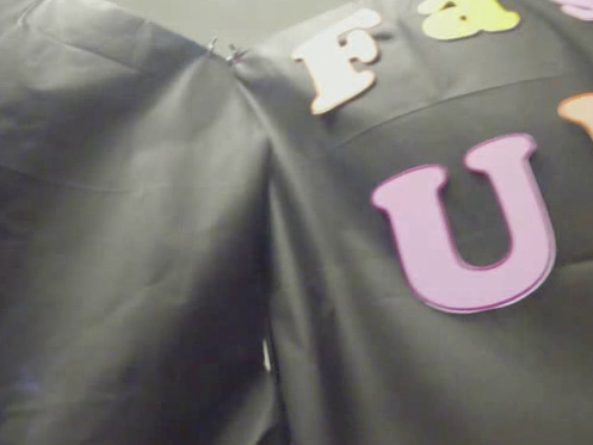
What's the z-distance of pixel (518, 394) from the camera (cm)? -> 43.0cm
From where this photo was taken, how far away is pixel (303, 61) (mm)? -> 1042mm
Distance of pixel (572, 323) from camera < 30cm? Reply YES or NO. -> NO
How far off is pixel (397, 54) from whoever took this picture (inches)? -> 33.4in
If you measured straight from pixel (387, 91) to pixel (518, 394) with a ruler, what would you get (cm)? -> 74.2cm
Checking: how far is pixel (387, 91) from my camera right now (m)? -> 0.820m
